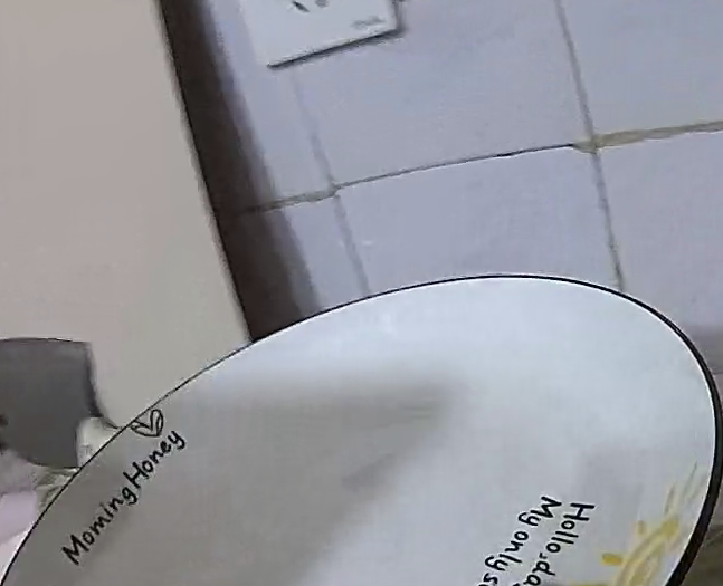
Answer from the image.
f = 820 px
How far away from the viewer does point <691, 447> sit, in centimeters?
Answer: 15.2 cm
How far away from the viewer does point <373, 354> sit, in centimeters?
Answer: 24.8 cm
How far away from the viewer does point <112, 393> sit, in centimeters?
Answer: 55.6 cm
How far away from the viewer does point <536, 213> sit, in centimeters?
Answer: 42.2 cm
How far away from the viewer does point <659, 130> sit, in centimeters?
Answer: 37.2 cm
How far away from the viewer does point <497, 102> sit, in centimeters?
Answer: 40.4 cm
